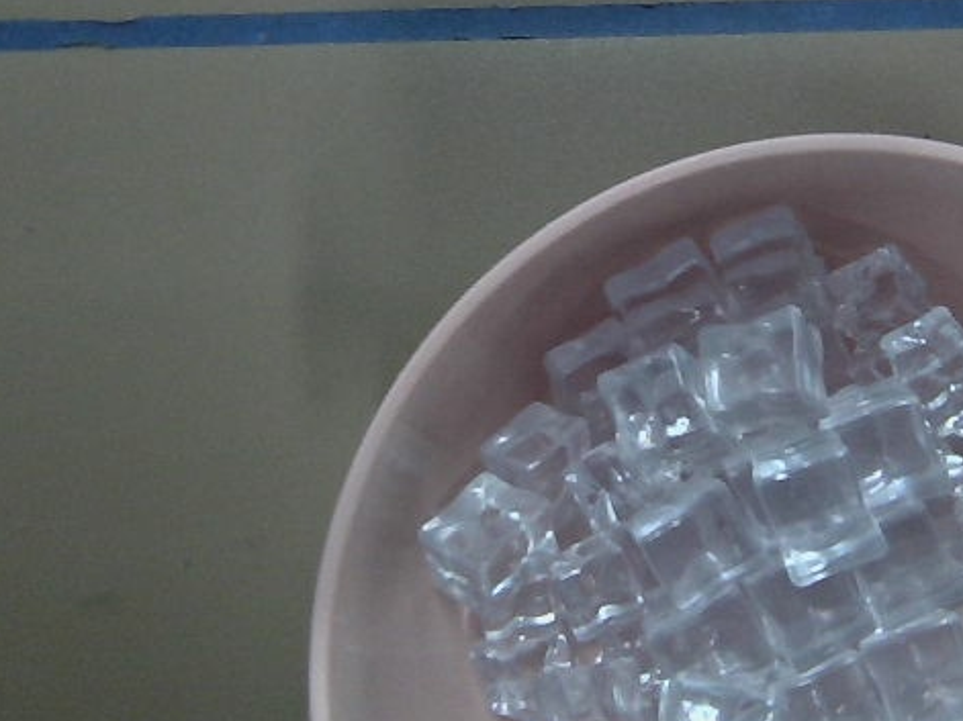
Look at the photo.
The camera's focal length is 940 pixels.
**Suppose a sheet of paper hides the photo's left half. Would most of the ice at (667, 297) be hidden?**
no

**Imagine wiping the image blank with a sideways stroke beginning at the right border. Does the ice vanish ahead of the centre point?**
yes

